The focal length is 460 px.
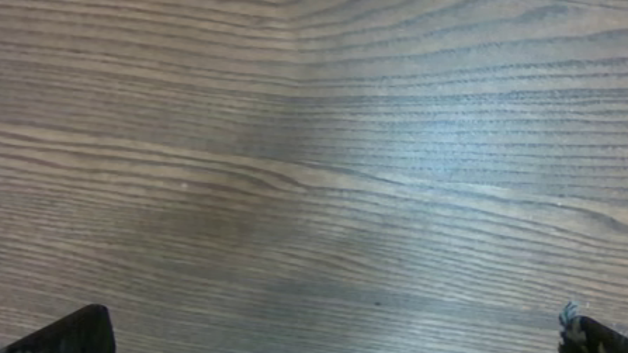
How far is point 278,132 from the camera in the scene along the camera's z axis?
0.937 ft

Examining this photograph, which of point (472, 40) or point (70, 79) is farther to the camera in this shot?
point (70, 79)

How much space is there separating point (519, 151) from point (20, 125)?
31.3cm

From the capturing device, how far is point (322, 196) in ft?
0.929

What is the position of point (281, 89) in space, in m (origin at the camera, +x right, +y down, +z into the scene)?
(-0.020, -0.054, 0.286)

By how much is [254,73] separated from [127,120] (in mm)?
85

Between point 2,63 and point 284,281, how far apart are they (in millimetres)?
226

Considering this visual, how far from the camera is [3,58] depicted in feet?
0.985

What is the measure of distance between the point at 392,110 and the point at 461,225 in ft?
0.271

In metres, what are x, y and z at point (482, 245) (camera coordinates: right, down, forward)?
(0.104, 0.042, 0.275)

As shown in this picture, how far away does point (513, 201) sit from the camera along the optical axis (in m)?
0.274

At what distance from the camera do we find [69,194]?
0.972 ft

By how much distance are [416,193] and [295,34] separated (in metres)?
0.124

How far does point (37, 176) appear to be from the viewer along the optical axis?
0.978ft

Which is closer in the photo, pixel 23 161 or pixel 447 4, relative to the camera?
pixel 447 4

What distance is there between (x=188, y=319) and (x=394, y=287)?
129mm

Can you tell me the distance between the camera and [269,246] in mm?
286

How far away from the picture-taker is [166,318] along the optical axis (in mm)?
291

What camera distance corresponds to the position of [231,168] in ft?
0.944

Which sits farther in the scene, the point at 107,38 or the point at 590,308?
the point at 107,38

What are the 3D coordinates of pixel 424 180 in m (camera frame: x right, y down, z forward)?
(0.069, 0.003, 0.278)
